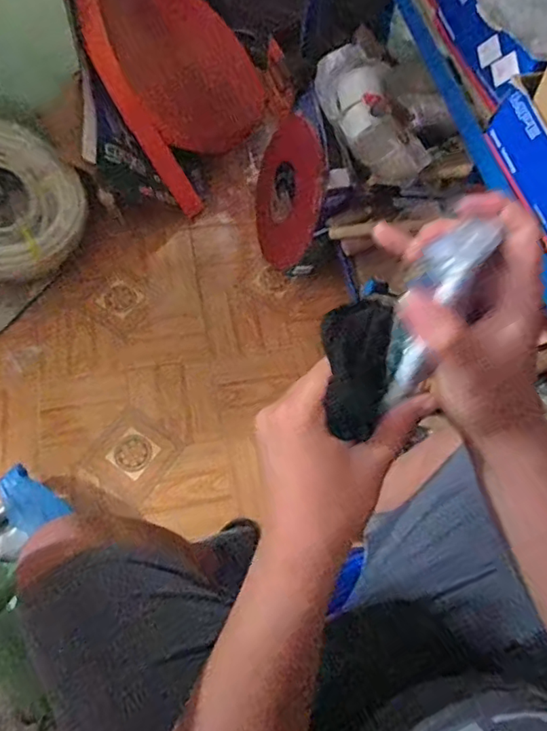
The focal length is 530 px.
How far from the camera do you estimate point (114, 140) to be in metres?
1.279

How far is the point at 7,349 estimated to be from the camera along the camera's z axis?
126.4 cm

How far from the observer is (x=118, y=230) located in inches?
53.76

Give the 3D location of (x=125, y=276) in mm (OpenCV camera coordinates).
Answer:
(-385, -232, 1355)

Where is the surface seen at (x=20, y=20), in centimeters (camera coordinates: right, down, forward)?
(-54.6, -74.6, 109.1)

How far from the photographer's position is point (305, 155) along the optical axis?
1.203 metres

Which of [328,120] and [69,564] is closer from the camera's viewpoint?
[69,564]

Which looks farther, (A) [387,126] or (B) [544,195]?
(A) [387,126]

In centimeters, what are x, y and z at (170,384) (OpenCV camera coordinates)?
(-24.3, 4.2, 124.9)

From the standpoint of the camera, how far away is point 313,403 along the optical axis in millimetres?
318

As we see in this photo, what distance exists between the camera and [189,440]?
1.189m

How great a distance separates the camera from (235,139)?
145.7 cm

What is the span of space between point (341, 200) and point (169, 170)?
1.685 ft

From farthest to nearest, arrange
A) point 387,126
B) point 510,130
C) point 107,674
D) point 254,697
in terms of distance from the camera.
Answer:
point 387,126, point 510,130, point 107,674, point 254,697

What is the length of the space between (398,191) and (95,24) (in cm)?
80.7

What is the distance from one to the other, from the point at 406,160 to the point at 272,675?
3.379ft

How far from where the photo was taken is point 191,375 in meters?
1.254

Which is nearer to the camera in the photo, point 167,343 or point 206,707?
point 206,707

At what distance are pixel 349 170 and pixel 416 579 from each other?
0.878 m

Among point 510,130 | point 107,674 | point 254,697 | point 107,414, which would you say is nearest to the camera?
point 254,697

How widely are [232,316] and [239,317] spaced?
0.019 meters

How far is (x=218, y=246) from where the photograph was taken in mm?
1408

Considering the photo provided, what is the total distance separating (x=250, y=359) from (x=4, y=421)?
57.3 centimetres
